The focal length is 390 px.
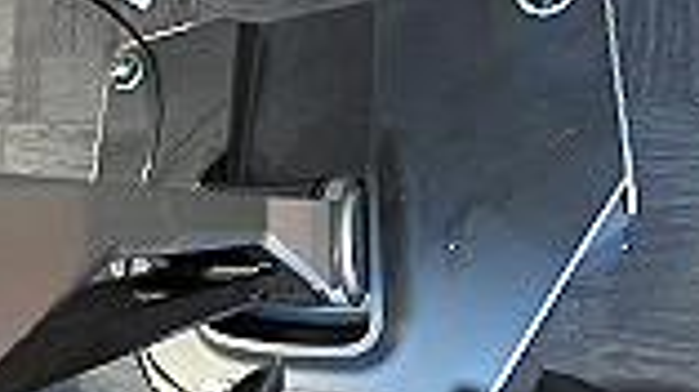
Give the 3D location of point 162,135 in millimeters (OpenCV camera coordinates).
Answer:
(-255, -82, 524)

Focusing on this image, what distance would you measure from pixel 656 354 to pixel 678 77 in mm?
412

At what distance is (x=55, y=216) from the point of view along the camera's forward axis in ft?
0.438

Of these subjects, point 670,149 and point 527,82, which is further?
point 670,149

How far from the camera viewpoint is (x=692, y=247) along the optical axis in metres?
0.574

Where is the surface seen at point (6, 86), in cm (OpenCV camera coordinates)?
(-94.2, -30.0, 104.2)

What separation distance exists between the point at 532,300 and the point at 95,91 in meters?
1.051

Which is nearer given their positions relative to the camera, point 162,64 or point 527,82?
point 527,82

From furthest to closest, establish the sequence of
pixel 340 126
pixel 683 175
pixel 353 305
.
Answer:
pixel 683 175, pixel 340 126, pixel 353 305

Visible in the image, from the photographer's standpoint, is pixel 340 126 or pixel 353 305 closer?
pixel 353 305

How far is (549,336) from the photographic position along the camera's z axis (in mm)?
625

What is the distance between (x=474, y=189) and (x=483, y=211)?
24 millimetres

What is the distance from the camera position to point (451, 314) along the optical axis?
371 millimetres

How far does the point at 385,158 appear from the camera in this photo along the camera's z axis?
0.419 meters

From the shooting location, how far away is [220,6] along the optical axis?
845 millimetres

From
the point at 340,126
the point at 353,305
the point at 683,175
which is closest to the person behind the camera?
the point at 353,305

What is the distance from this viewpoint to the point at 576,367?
0.609 metres

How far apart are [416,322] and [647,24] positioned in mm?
591

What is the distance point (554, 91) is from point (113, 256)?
39.0 cm

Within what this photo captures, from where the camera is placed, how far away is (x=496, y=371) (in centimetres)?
35.3

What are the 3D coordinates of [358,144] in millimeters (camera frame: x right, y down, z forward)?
(10, -60, 461)

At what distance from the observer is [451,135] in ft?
1.319

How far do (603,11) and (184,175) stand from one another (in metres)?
0.496
